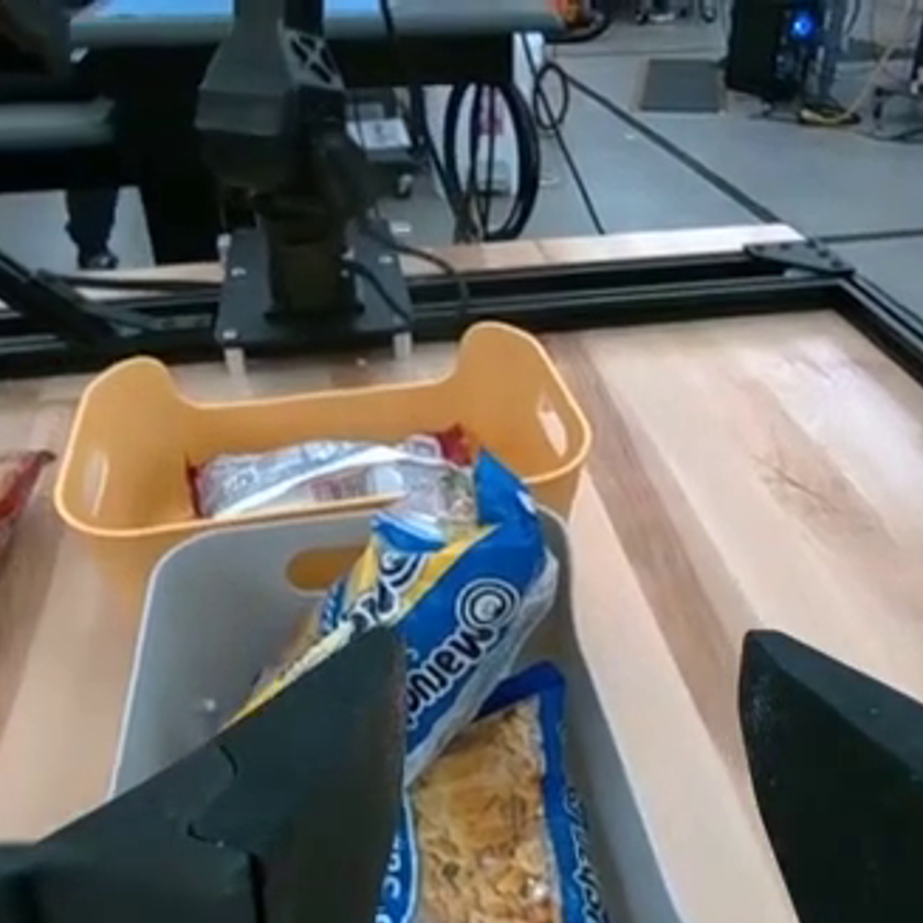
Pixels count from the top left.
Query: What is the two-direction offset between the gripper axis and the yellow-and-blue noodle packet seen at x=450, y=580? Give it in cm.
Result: The gripper should go 1.9 centimetres to the left and 3.8 centimetres down.
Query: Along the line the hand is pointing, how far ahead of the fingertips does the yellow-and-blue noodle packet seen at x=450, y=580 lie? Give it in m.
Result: Approx. 0.109 metres.
